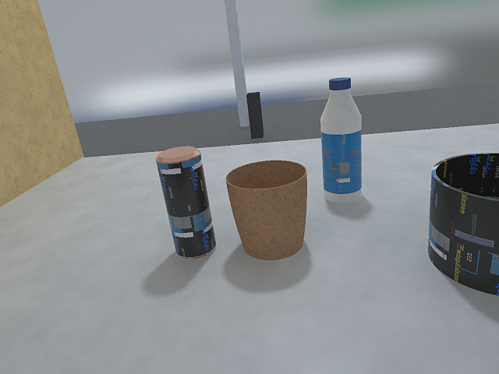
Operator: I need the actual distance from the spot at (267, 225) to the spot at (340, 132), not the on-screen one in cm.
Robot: 19.3
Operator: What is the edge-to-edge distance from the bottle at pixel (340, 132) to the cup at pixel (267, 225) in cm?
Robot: 9.5
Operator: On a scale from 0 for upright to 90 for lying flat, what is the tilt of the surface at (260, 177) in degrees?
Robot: 3
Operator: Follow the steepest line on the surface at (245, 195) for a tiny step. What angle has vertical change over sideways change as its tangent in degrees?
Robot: 89
